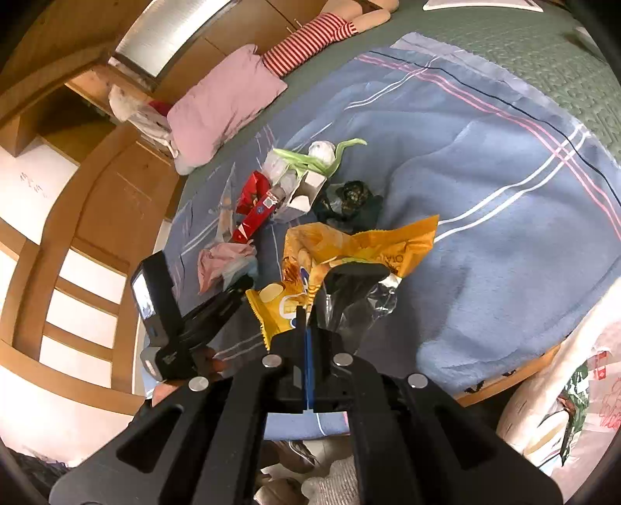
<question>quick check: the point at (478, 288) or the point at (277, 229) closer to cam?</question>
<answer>The point at (478, 288).</answer>
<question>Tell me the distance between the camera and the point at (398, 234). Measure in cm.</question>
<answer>14.4 cm.</answer>
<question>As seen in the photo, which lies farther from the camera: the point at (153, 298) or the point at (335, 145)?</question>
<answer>The point at (335, 145).</answer>
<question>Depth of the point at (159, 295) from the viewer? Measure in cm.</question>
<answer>19.2 cm.</answer>
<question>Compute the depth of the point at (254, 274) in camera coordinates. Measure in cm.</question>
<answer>32.4 cm.</answer>
